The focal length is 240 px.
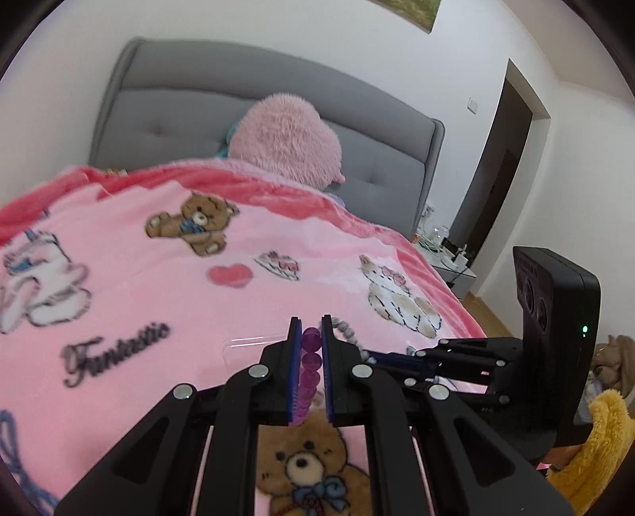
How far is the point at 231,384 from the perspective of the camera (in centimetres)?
7.1

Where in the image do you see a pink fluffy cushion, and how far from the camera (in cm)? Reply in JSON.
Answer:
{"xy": [286, 147], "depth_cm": 70.7}

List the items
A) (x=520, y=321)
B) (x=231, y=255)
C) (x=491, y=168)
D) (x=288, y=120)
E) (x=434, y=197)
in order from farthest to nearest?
(x=491, y=168), (x=520, y=321), (x=434, y=197), (x=288, y=120), (x=231, y=255)

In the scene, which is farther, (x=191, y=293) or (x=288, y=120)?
(x=288, y=120)

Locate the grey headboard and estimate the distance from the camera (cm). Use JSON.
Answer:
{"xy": [167, 103], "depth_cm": 65.2}

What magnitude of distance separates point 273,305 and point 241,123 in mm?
585

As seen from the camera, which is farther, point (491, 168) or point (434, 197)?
point (491, 168)

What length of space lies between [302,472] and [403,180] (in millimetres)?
1107

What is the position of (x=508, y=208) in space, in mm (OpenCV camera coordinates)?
(1829, -554, 1704)

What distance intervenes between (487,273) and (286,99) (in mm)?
2205

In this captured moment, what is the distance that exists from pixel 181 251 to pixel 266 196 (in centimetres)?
31.8

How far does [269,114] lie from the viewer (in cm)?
63.2

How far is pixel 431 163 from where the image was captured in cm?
101.9

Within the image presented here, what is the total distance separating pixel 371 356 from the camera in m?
0.166

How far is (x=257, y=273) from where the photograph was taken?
1.442 feet

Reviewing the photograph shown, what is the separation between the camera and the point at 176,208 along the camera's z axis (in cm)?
48.6

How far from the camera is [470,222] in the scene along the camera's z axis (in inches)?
136.88

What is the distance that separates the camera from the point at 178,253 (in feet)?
1.295

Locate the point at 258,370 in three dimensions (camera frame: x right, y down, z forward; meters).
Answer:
(-0.020, 0.036, 0.079)
